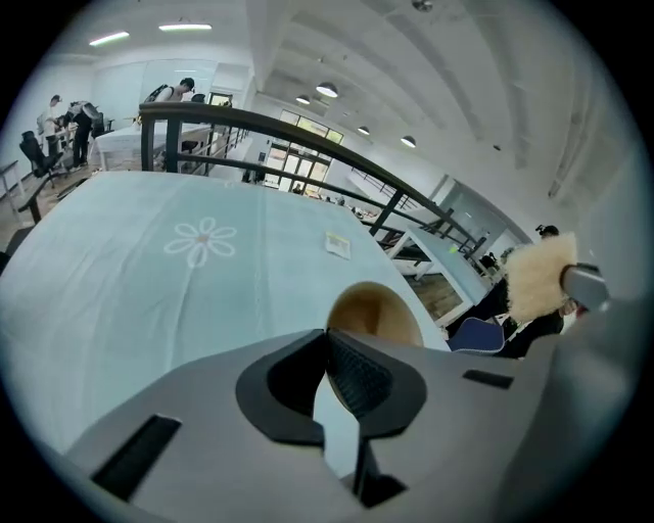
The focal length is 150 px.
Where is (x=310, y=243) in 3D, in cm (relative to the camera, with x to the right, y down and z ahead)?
(-4.1, -3.4, 41.4)

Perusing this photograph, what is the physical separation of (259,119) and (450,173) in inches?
222.63

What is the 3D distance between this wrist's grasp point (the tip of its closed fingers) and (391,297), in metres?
0.066

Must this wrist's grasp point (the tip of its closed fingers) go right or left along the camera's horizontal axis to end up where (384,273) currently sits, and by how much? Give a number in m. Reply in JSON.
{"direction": "right", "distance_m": 0.179}

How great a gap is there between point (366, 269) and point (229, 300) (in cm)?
35.0

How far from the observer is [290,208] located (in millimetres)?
512

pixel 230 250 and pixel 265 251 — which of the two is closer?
pixel 230 250

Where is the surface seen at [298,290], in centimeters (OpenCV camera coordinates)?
(-5.1, 6.6, 29.0)

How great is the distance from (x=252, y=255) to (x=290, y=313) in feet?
0.470

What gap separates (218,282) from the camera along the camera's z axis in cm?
22.8

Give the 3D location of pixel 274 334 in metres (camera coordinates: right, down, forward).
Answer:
(-0.076, 0.117, 0.210)

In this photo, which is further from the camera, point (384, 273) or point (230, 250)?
point (384, 273)

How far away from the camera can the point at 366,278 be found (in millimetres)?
407

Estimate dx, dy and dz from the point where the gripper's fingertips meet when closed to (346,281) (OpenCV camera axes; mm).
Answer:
(44, 7, 255)

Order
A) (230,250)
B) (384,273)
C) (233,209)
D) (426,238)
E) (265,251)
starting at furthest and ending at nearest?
(426,238) → (384,273) → (233,209) → (265,251) → (230,250)

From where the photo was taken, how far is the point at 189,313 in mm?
172

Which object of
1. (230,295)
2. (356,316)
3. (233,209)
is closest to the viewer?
(356,316)

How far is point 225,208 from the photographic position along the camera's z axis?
369 mm

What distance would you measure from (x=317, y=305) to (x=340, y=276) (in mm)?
113

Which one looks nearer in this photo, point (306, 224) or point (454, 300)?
point (306, 224)

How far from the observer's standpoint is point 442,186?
4113 mm

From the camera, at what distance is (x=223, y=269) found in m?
0.249

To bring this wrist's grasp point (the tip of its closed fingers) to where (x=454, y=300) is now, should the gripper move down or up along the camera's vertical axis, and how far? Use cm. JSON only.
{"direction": "down", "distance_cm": 80.6}

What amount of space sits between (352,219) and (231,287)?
574 millimetres

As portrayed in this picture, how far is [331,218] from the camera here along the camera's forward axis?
0.594 meters

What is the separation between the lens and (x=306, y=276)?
325mm

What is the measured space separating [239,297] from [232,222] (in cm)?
21.3
